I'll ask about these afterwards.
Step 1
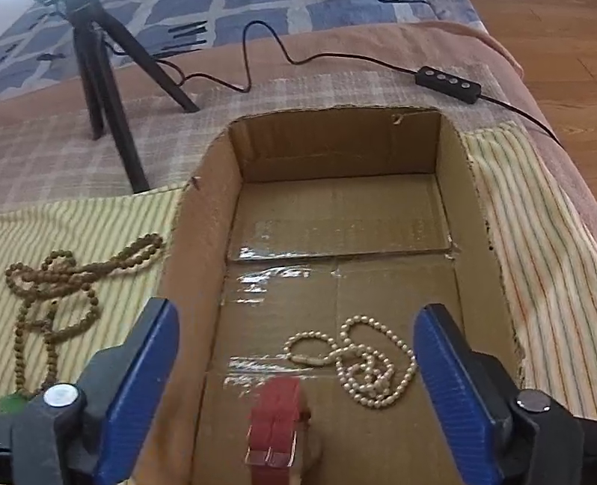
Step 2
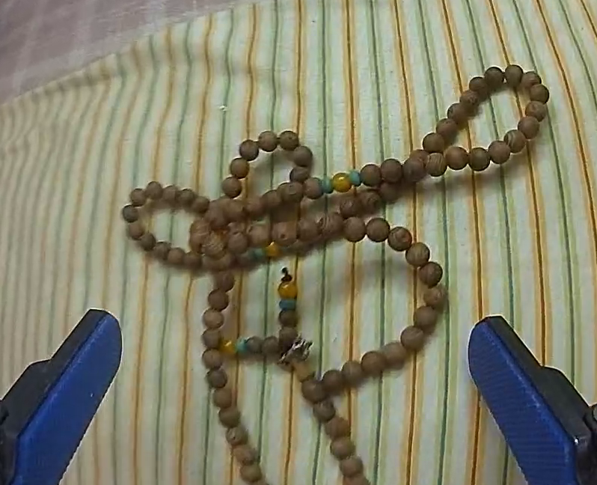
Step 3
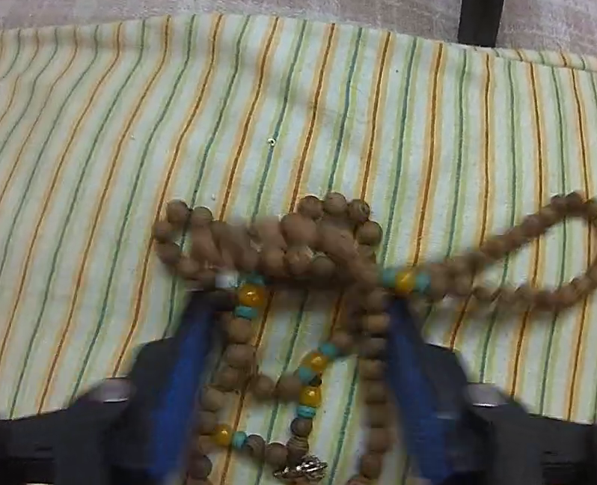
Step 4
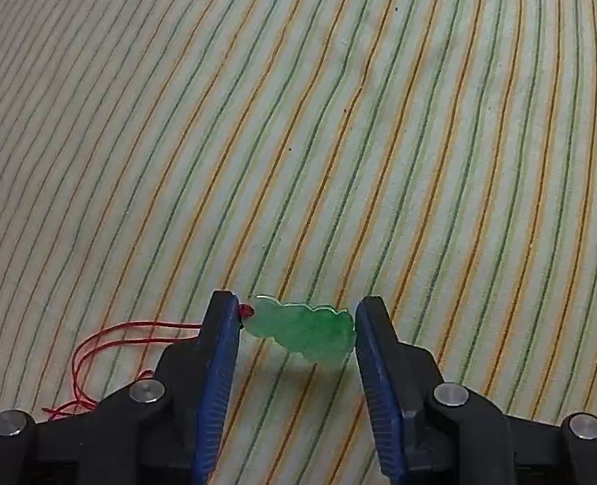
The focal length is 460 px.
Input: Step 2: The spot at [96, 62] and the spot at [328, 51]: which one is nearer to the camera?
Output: The nearer to the camera, of the spot at [96, 62] and the spot at [328, 51], is the spot at [328, 51].
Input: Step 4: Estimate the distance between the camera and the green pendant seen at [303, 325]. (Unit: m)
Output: From the lens, the green pendant seen at [303, 325] is about 0.137 meters away.
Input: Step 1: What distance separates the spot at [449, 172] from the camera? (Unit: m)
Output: The distance between the camera and the spot at [449, 172] comes out to 0.306 meters.
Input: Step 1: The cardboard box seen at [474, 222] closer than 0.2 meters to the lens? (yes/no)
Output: No
